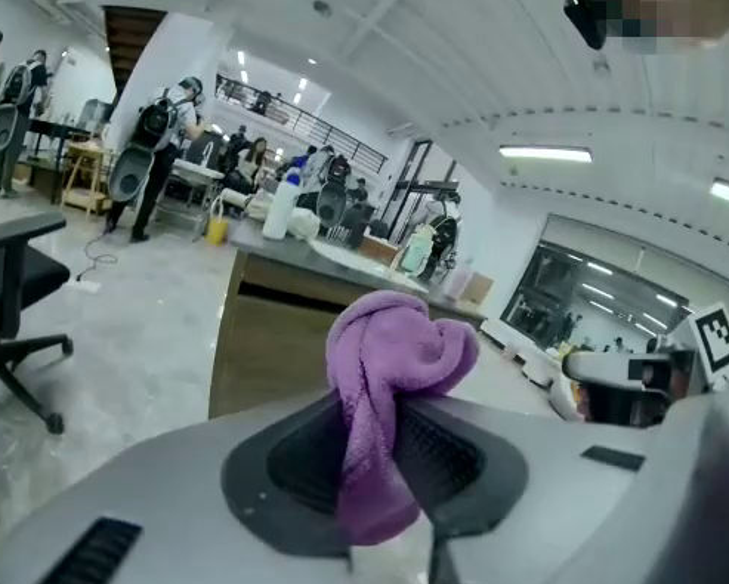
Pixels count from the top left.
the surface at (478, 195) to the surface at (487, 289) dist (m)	2.2
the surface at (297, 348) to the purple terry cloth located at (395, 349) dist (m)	0.4
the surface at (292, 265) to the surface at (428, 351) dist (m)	0.3
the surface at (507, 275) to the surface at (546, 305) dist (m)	0.9
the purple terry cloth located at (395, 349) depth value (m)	0.1
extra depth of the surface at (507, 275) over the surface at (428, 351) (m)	3.7
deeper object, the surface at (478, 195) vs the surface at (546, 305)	surface at (478, 195)
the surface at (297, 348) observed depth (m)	0.5
